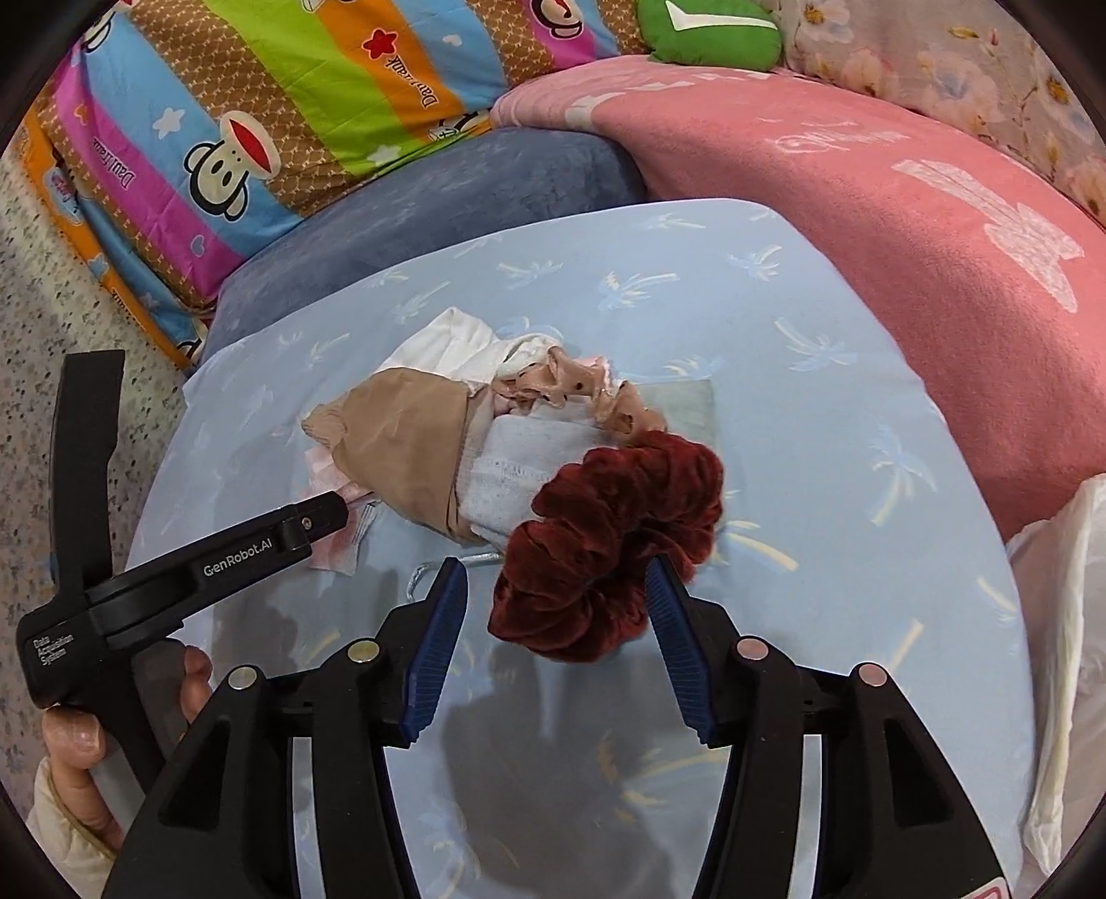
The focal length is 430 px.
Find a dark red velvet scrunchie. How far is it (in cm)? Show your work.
Pixel: (614, 546)
Endpoints: (525, 647), (689, 441)
Apparent size = √((689 − 525)² + (647 − 441)²) = 263 px
True size ≈ 7.8 cm
Distance = focal length × true size / apparent size = 430 × 7.8 / 263 = 12.8 cm
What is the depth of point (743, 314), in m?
0.219
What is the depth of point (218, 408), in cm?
33.2
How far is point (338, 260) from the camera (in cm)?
45.5
